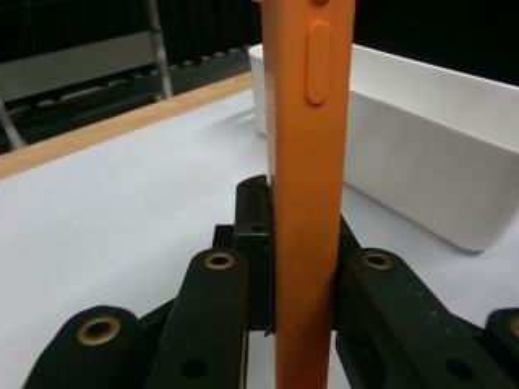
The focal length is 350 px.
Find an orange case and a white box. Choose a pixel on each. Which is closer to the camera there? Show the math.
Orange case: pixel (308, 25), depth ≈ 6.1 cm
White box: pixel (461, 140), depth ≈ 22.4 cm
Compare the depths: 6.1 < 22.4
Closer to the camera: orange case
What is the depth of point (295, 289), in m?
0.079
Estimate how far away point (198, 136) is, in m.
0.416
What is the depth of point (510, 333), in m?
0.055
